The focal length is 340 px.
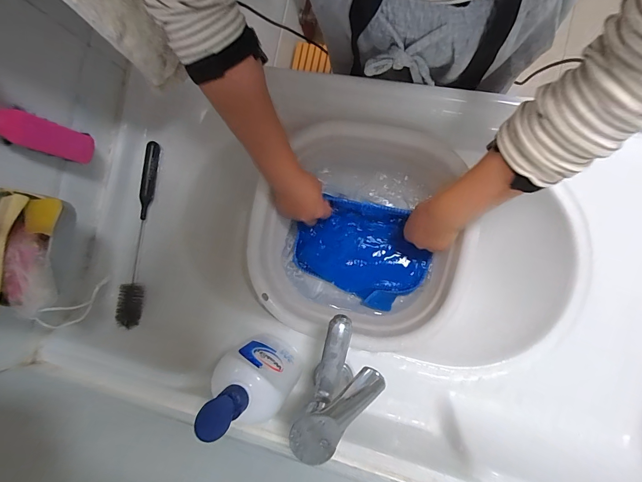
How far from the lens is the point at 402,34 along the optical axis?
386 millimetres

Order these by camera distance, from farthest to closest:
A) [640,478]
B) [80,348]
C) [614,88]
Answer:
[80,348] → [640,478] → [614,88]

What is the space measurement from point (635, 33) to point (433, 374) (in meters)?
0.413

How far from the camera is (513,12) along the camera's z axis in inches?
13.46

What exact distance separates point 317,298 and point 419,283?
17.1cm

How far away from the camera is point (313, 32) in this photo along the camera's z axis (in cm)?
123.6

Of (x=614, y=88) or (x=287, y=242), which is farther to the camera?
(x=287, y=242)

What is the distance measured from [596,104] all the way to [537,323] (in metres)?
0.308

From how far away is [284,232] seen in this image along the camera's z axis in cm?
56.9

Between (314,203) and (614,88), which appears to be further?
(314,203)

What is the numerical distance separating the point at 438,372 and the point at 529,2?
1.478 ft

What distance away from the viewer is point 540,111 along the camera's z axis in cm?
29.5

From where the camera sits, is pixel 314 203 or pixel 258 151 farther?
pixel 314 203

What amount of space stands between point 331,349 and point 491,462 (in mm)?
248

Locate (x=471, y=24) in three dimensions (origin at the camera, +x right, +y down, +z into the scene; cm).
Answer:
(16.0, -23.1, 35.8)

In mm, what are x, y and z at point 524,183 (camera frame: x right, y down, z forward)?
(192, -54, 316)

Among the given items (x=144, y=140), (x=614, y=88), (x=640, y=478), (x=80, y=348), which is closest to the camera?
(x=614, y=88)

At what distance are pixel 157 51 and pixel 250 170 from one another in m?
0.236

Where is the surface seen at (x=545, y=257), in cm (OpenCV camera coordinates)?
(31.2, 2.4, 46.7)

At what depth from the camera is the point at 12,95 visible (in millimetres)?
381

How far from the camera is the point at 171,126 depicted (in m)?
0.547

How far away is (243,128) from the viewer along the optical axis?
0.388 metres

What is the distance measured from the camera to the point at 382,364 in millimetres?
484
